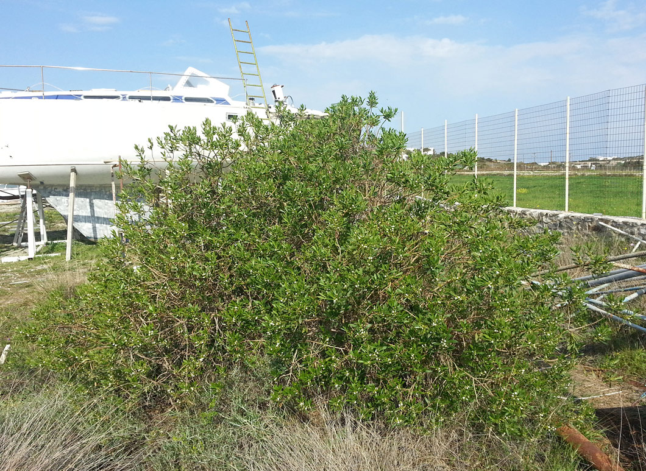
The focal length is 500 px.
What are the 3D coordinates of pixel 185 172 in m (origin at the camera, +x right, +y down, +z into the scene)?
(-1.16, -0.53, 4.22)

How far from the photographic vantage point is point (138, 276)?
396 cm

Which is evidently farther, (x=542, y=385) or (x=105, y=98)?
(x=105, y=98)

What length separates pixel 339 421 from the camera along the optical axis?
10.9ft

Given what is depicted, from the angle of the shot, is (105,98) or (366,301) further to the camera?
(105,98)

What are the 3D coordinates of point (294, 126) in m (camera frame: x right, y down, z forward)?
(-0.26, -1.00, 4.59)

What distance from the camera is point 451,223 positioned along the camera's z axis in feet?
11.0

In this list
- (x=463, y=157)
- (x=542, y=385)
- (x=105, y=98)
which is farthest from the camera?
(x=105, y=98)

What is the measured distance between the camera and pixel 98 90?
12.7 metres

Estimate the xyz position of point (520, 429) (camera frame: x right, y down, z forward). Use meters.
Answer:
(1.19, 1.17, 3.00)

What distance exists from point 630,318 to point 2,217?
22.4 meters

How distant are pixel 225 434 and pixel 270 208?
1.70 metres

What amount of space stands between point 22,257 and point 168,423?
9960mm

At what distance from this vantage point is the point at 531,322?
3.05m

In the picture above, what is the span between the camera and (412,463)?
2.98 meters

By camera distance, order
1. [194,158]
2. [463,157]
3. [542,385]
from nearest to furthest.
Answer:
[542,385], [463,157], [194,158]

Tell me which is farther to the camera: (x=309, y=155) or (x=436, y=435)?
(x=309, y=155)

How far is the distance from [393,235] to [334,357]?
2.87 feet

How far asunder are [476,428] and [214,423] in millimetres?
1856

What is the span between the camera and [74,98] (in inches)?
489

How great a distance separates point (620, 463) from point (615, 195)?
6641 millimetres

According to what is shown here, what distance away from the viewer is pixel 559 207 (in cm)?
954

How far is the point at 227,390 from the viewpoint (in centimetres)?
391
